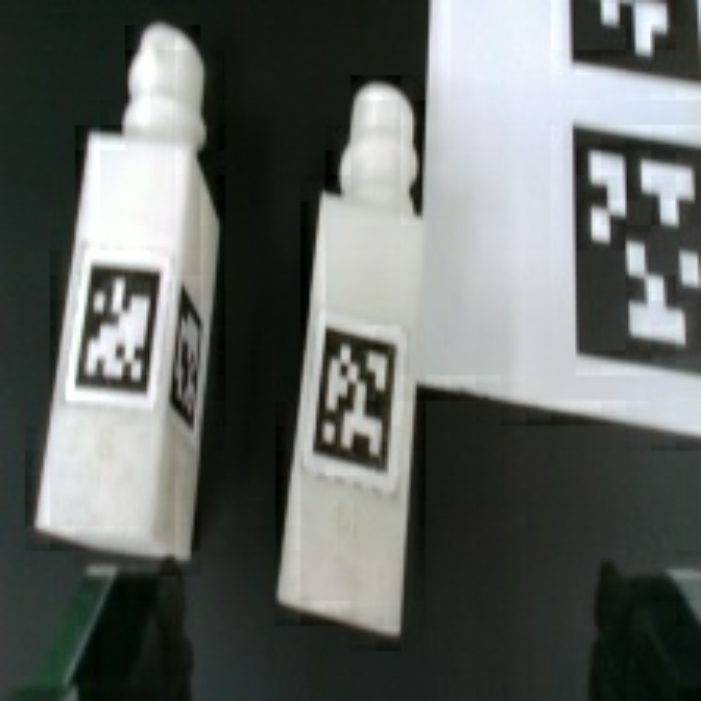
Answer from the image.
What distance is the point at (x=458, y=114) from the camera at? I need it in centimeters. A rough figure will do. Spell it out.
eighteen centimetres
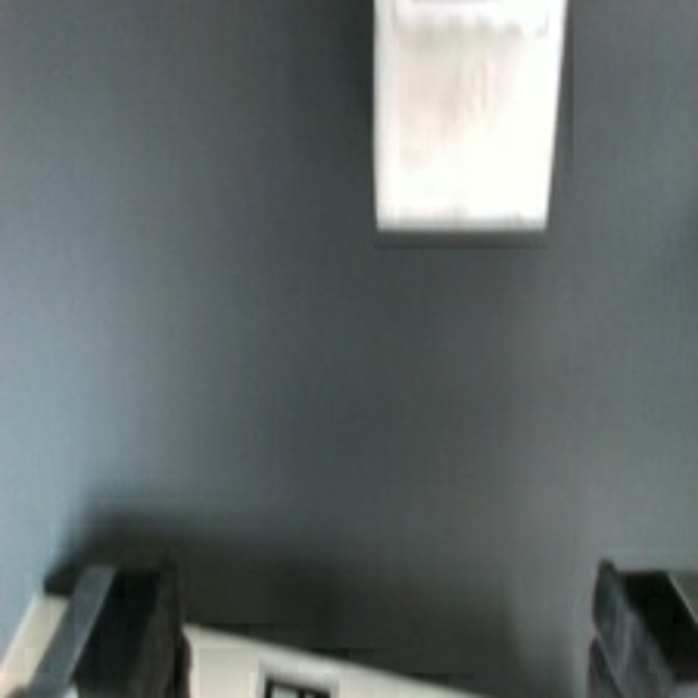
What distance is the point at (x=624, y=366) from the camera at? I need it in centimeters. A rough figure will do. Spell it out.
thirteen centimetres
